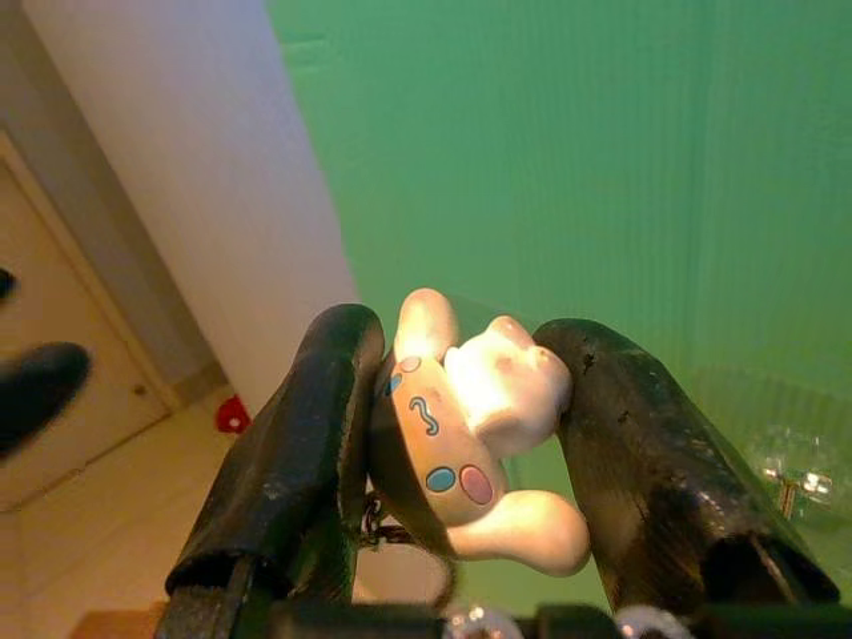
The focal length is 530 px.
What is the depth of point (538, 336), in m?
0.102
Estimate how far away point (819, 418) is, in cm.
11.9
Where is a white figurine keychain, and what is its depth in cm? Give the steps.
Position in the image: (459, 409)
Endpoints: (467, 557), (509, 317)
Size in the image = √((509 − 467)² + (557 − 317)²) = 244 px
Real size ≈ 4.0 cm
Depth = focal length × real size ÷ size in the image = 530 × 4.0 ÷ 244 = 8.7 cm
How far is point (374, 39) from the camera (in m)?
0.172
